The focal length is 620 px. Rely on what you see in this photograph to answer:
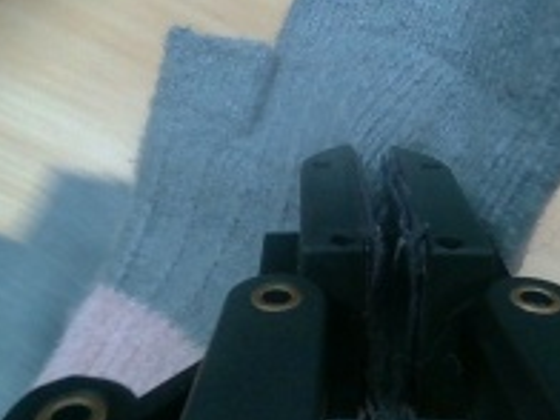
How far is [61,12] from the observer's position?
34.1 cm

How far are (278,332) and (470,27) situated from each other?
7.2cm

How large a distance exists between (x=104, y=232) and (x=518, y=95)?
0.617 feet

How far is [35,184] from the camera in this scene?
277 millimetres

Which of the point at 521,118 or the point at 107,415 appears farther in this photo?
the point at 521,118

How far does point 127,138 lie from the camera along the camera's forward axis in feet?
0.952

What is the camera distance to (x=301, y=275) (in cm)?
7.7

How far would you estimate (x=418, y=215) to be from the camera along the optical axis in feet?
0.267

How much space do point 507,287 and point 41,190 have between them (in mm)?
241

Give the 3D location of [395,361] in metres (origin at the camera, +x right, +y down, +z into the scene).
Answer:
(0.016, 0.021, 0.086)

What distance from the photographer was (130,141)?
0.289 metres

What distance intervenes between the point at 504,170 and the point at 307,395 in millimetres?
59

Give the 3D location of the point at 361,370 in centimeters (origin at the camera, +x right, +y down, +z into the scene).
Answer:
(1.0, 2.0, 8.0)

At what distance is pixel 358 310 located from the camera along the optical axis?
3.06 inches

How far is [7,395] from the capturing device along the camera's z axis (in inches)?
8.33

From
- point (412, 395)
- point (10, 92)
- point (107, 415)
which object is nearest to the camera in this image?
point (107, 415)

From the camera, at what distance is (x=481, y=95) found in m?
0.104

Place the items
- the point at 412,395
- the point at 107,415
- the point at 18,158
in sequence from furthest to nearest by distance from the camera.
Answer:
the point at 18,158 > the point at 412,395 > the point at 107,415

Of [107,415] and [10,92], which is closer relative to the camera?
[107,415]

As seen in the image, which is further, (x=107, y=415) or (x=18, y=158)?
(x=18, y=158)

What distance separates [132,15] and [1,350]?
0.636 feet

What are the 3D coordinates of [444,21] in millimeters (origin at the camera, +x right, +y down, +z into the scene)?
(31, -36, 114)

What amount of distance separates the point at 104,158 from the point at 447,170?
0.216 m
